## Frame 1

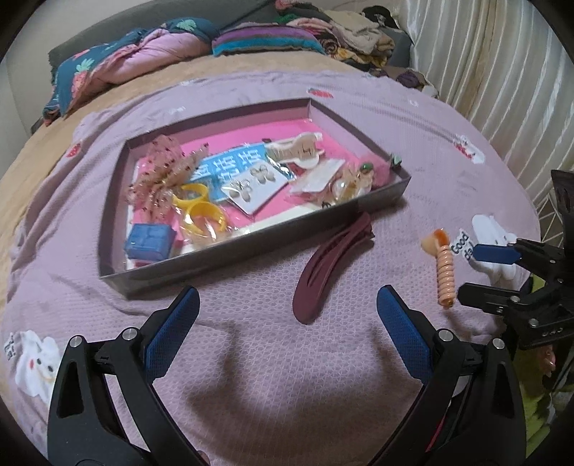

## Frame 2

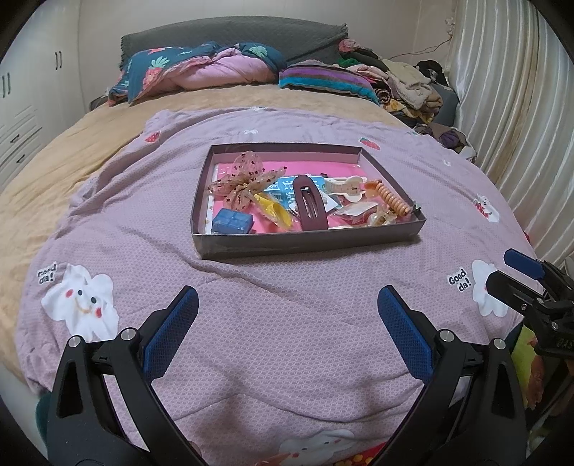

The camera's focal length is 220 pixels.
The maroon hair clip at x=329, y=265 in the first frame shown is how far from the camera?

Approx. 0.157 meters.

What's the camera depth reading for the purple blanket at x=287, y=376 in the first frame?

Approx. 0.128 meters.

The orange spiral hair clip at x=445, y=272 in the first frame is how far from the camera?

Approx. 0.168 meters.

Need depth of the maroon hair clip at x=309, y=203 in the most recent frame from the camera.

Approx. 0.285 meters.

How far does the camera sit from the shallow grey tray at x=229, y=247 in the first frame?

Approx. 0.153 meters.

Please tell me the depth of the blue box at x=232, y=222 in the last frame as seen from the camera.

Approx. 0.246 meters.

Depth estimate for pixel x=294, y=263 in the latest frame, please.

Approx. 0.247 meters.

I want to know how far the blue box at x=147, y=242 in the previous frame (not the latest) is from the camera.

Approx. 0.155 meters.

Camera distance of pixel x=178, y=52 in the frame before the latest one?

Approx. 0.793 meters.

